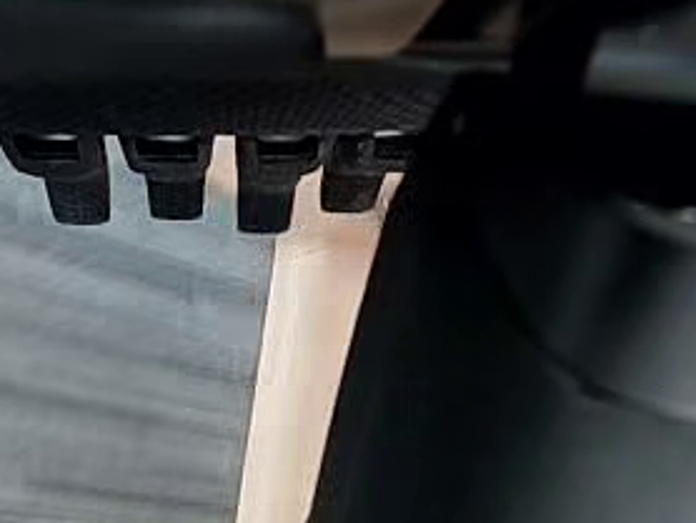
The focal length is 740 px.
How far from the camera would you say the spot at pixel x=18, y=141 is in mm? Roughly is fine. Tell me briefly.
It's roughly 99 millimeters from the lens.
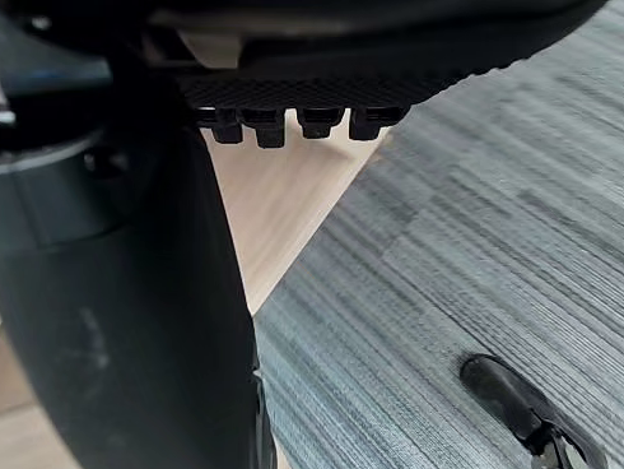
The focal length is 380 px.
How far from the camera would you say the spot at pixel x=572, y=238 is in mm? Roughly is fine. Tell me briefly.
It's roughly 508 millimeters from the lens.
